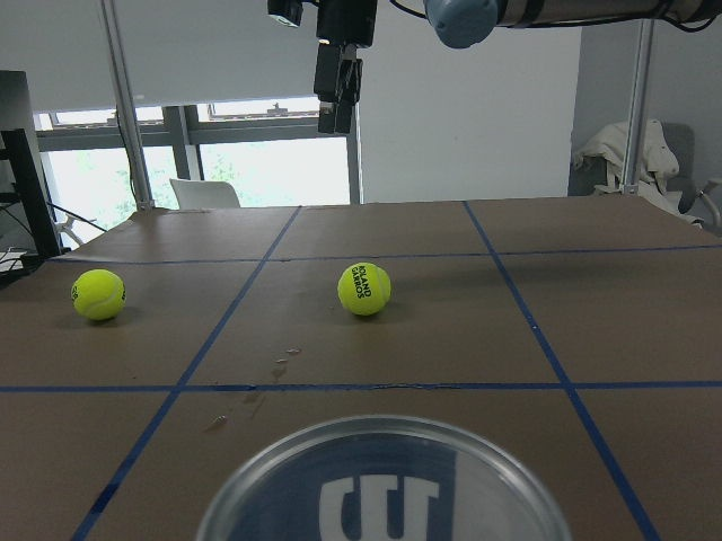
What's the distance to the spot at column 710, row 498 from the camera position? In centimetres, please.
38.2 cm, roughly.
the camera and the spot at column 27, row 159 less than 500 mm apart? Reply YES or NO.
NO
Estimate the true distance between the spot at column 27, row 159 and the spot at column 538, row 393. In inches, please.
Around 39.7 in.
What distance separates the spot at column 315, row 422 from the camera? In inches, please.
Estimated at 19.2 in.
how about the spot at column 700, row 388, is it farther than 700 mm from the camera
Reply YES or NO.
NO
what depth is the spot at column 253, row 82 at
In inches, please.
Close to 94.9 in.
